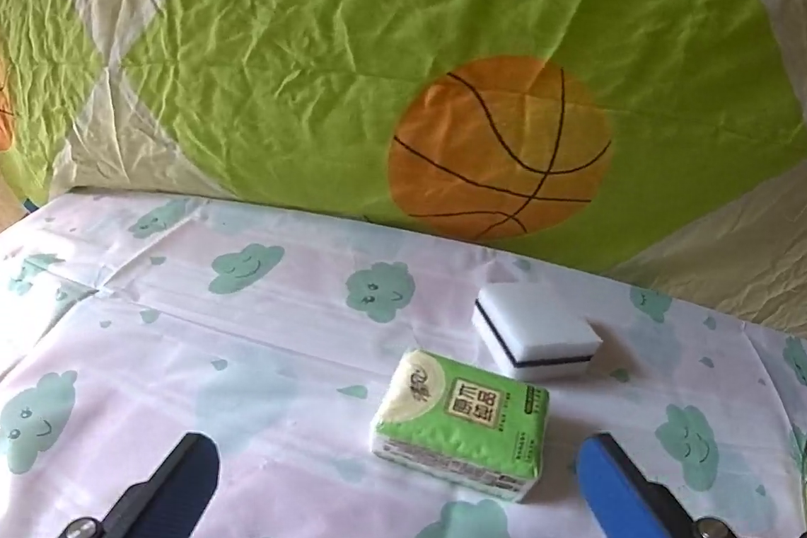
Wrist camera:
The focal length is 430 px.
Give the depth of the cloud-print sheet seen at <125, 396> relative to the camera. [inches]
about 7.1 inches
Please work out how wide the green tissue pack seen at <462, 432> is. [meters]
about 0.068 meters
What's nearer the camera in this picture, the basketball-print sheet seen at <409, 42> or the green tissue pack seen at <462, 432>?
the green tissue pack
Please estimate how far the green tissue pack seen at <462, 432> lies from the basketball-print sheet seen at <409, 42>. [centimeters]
about 22.1 centimeters
